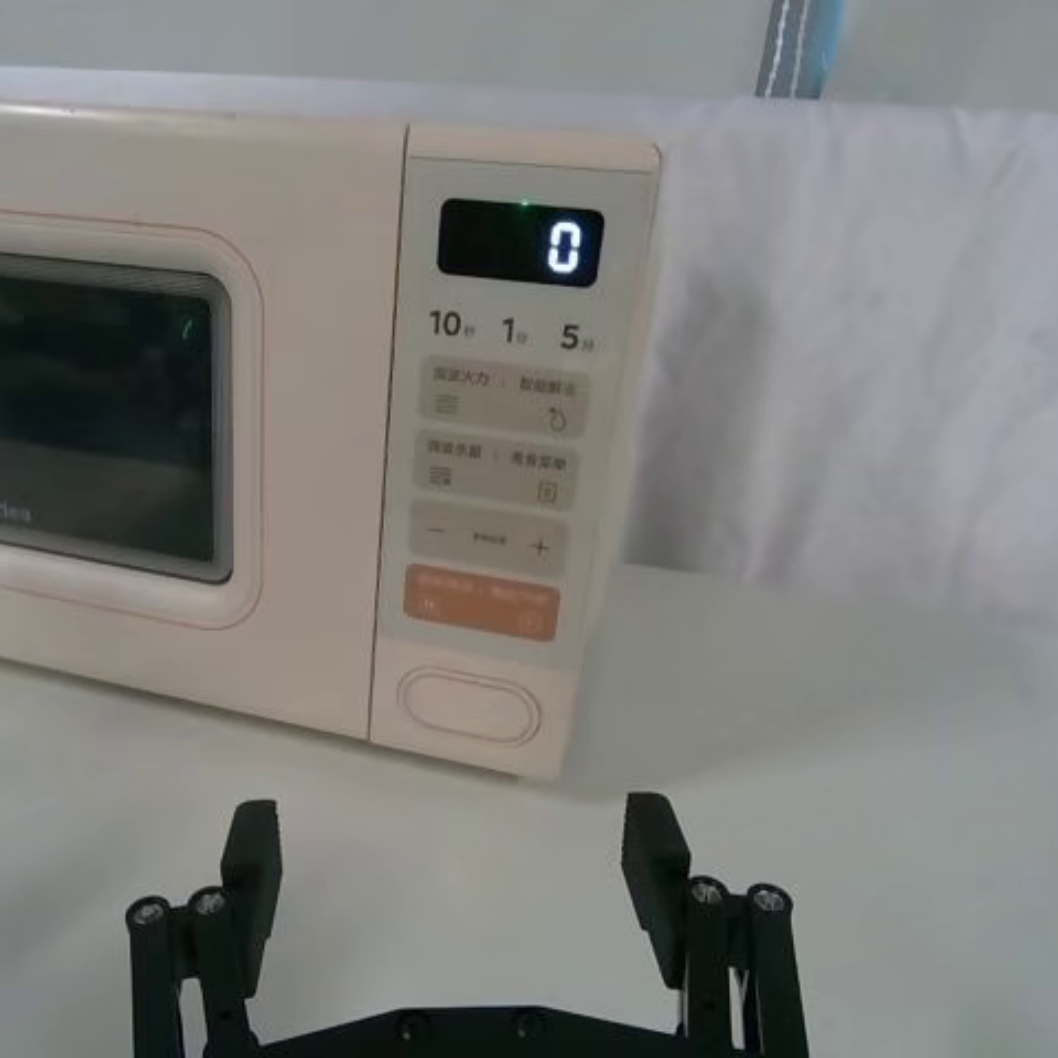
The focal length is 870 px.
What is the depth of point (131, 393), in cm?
34.3
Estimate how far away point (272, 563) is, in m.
0.347
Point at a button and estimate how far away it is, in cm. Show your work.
Location: (479, 706)
Edges: (400, 690), (538, 720)
Span in the image = sqrt((538 - 400)^2 + (720 - 690)^2) = 141 px
Actual span ≈ 5.6 cm
Depth = focal length * actual span / span in the image = 870 * 5.6 / 141 = 34.6 cm
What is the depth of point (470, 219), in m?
0.280
